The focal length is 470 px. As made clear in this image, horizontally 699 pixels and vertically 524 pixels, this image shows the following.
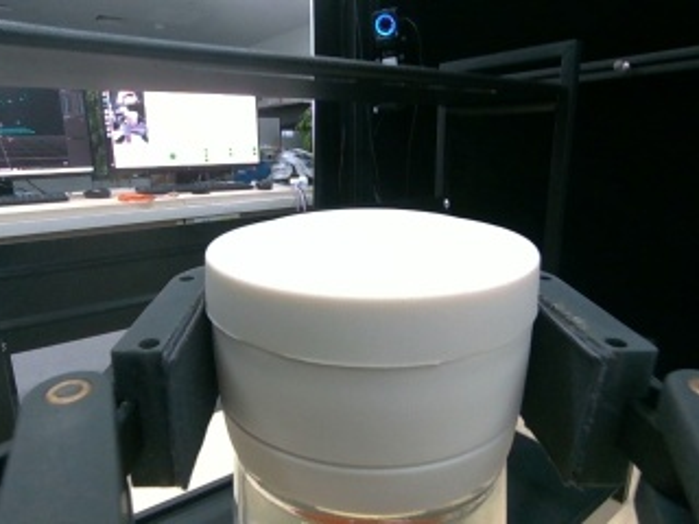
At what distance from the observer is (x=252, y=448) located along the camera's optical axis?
77 millimetres

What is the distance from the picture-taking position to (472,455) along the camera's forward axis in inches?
2.95

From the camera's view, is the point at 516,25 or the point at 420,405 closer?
the point at 420,405

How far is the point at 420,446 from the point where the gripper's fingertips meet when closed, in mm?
48

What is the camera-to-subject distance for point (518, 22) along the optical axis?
1.08m

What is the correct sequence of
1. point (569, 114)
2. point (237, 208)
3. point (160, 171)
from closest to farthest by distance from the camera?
point (569, 114) → point (237, 208) → point (160, 171)

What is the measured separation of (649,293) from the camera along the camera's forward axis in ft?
3.10

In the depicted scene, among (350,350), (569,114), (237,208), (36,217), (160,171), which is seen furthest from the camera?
(160,171)

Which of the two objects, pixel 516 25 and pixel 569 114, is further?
pixel 516 25

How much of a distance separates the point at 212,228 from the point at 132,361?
9.12 inches

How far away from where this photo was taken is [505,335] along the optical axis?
7.3cm

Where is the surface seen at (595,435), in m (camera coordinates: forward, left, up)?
(0.077, -0.039, -0.027)

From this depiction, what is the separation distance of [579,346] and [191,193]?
166.4 centimetres

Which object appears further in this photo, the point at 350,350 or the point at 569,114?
the point at 569,114

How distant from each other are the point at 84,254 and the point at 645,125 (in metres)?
1.01

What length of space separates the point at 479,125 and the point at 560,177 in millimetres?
948

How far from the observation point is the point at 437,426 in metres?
0.07

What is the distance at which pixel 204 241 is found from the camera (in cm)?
29.0

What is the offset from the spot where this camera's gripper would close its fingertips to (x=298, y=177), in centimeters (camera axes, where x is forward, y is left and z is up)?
(177.7, 21.2, 34.3)

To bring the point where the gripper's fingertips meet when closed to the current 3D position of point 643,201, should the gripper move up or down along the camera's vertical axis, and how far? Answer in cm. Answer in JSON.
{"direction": "up", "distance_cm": 12.2}

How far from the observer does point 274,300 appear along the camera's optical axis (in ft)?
0.22

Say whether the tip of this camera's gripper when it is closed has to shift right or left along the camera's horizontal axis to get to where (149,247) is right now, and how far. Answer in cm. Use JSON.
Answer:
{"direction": "left", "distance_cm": 12.1}

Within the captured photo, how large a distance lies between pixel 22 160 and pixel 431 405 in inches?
75.25

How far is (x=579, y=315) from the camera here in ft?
0.28

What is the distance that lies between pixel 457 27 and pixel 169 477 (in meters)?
1.31

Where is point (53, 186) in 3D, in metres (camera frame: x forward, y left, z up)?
(1.654, 1.081, 0.275)

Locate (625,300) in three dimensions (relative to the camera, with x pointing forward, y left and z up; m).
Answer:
(0.973, -0.548, -0.076)
